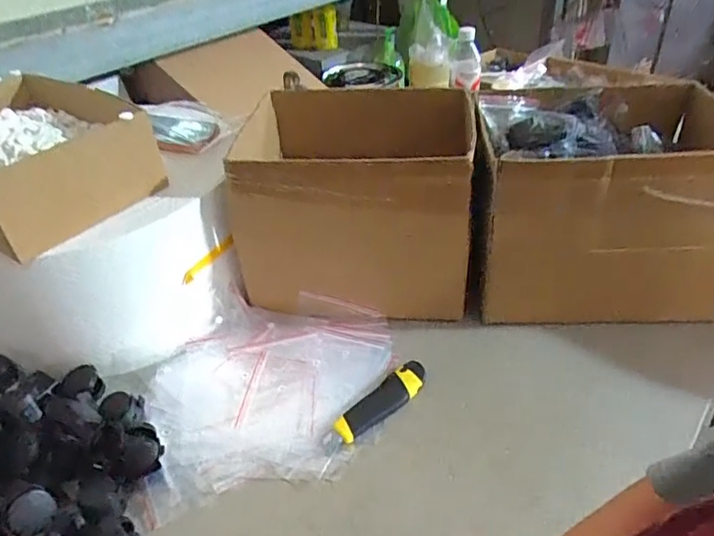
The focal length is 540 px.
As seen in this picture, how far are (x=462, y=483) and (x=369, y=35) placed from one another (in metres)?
1.56

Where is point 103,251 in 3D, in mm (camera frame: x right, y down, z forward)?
(-297, -20, 639)

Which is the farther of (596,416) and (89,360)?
(89,360)

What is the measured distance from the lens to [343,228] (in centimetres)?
68.5

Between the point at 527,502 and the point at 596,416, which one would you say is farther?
the point at 596,416

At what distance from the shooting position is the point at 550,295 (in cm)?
71.0

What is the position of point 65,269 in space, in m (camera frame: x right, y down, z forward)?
(-0.337, 0.002, 0.630)

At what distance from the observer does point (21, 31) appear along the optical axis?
83.5 cm

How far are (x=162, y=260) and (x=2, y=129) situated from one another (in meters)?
0.26

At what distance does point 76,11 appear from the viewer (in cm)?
90.5

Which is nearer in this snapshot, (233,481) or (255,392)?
(233,481)

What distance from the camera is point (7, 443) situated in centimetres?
56.2

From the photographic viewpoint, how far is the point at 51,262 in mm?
619

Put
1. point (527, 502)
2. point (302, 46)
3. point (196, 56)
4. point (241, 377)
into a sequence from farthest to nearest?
point (302, 46) → point (196, 56) → point (241, 377) → point (527, 502)

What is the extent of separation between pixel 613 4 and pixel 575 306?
1.32 meters

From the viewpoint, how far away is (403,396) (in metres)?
0.65

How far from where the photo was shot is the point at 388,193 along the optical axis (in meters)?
0.65

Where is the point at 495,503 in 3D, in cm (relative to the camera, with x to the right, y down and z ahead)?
(14.2, 24.1, 55.1)

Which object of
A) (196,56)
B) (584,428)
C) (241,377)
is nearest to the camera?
(584,428)

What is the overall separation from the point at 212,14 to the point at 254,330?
63.0cm

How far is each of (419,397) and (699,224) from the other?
39.0cm

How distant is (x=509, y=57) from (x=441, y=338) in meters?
1.22

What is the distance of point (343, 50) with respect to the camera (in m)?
1.73
